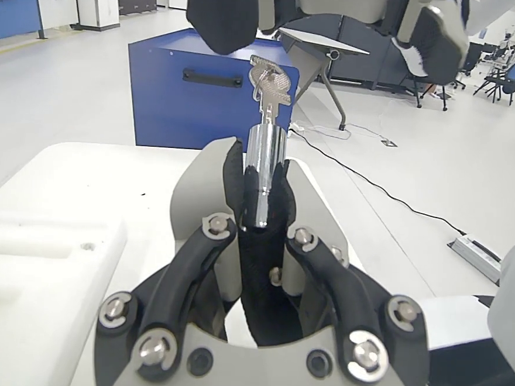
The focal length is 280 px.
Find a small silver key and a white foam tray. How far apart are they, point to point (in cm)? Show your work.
Small silver key: at (271, 82), depth ≈ 14.6 cm
White foam tray: at (0, 303), depth ≈ 27.0 cm
Difference in the image plane ≈ 33.2 cm
Depth difference = 27.0 − 14.6 = 12.4 cm
Distance = √(difference in the image plane² + depth difference²) = √(33.2² + 12.4²) = 35.4 cm
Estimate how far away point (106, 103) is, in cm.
239.9
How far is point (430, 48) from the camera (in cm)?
13.9
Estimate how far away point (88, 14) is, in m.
5.178
